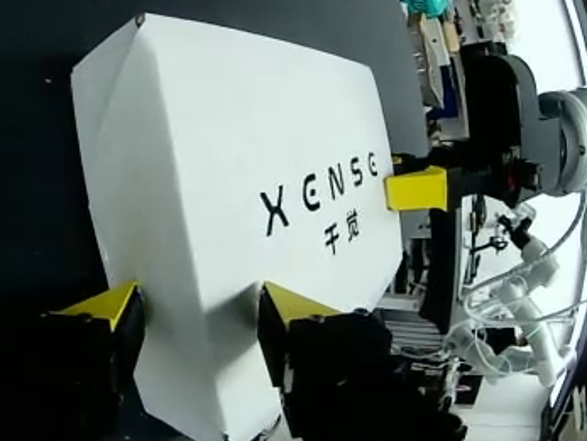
**Question:** Would you say the surface at (17, 264) sits under 4.3 cm away from the camera? Yes or no?
**Answer:** No

**Question:** Checking: how far is the surface at (403, 190) from my camera right now in centimetres? A rough figure will do. Leave out the unit.
**Answer:** 23

**Question:** How far back from the lens is the surface at (315, 157) in centimetres? A rough figure will do. Leave out the unit.
**Answer:** 15

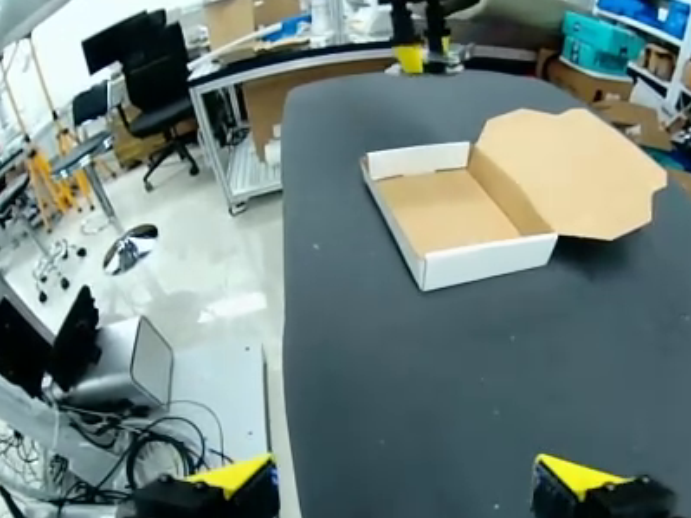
**Question:** Would you say the surface at (180, 505) sits under 3.1 cm away from the camera? Yes or no?
**Answer:** No

**Question:** Checking: how far is the surface at (229, 420) from my camera right now in centimetres? A rough figure will do. Leave out the unit.
**Answer:** 92

**Question:** How far back from the lens is the surface at (165, 284) in centimetres? A rough figure will do. Leave out the unit.
**Answer:** 153

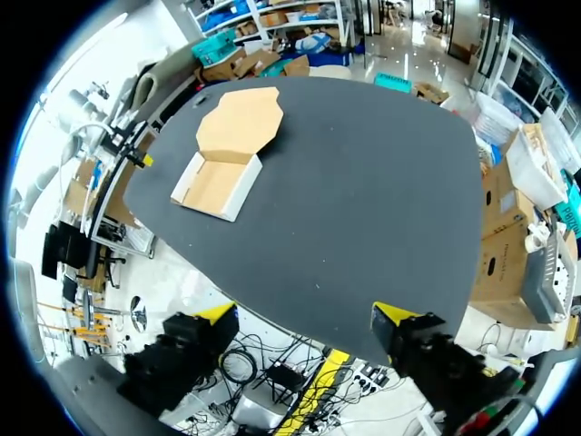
**Question:** Would you say the surface at (187, 89) sits under 80 cm away from the camera? Yes or no?
**Answer:** No

**Question:** Checking: how far is the surface at (369, 160) from my camera right now in centimetres? A rough figure will do. Leave out the unit.
**Answer:** 36

**Question:** How far back from the lens is the surface at (208, 154) in centimetres? A rough figure will do. Leave out the unit.
**Answer:** 42

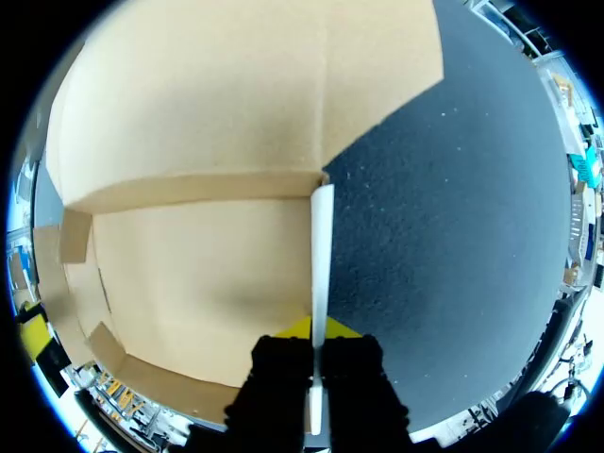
**Question:** Would you say the surface at (424, 175) sits under 20 cm away from the camera? Yes or no?
**Answer:** Yes

**Question:** Checking: how far is the surface at (234, 297) from my camera right now in centimetres? A rough figure will do. Leave out the unit.
**Answer:** 10

**Question:** How far back from the lens is the surface at (419, 229) in centimetres? A rough figure will do. Leave out the unit.
**Answer:** 10

